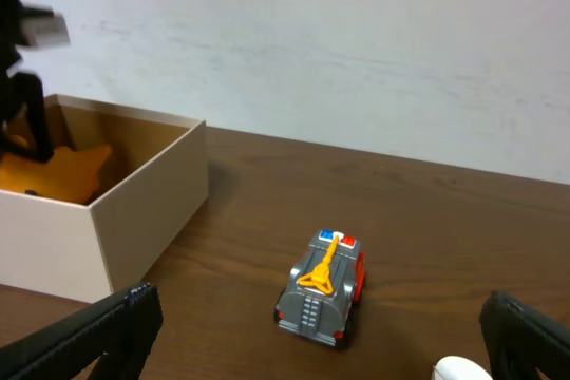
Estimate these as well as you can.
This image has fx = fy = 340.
Prompt: Robot self-check: advance 6.9 centimeters in gripper direction; still short of the car?
[A] Yes [B] No
Response: A

